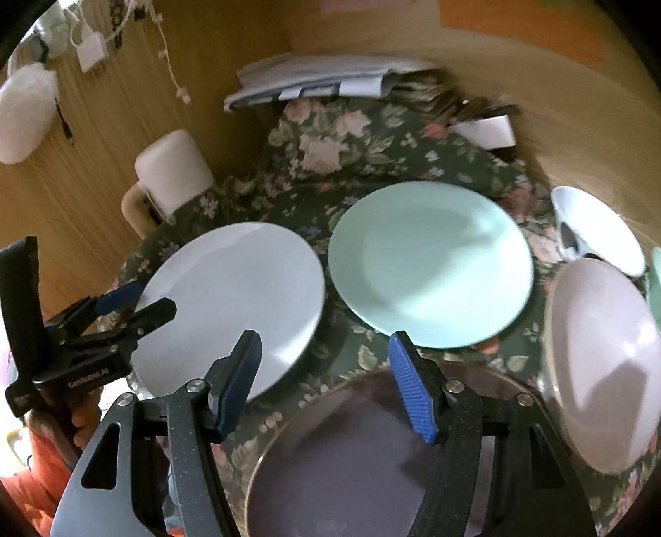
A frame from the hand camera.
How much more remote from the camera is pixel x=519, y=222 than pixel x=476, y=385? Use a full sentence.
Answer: Relative to pixel x=476, y=385, pixel x=519, y=222 is further back by 10.0 cm.
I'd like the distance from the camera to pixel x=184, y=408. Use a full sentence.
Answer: The range from the camera to pixel x=184, y=408 is 6.0 cm.
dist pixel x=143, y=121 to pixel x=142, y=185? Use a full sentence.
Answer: The Euclidean distance from pixel x=143, y=121 to pixel x=142, y=185 measures 9.4 cm.
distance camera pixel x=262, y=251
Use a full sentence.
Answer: From the lens, pixel x=262, y=251 is about 24.8 cm away.
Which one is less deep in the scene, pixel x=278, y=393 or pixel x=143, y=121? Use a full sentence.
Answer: In the comparison between pixel x=278, y=393 and pixel x=143, y=121, the closer to the camera is pixel x=278, y=393.
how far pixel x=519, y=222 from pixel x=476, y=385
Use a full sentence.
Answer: Pixel x=519, y=222 and pixel x=476, y=385 sit about 20.5 cm from each other.
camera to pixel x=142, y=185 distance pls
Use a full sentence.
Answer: The depth of pixel x=142, y=185 is 22.7 cm.
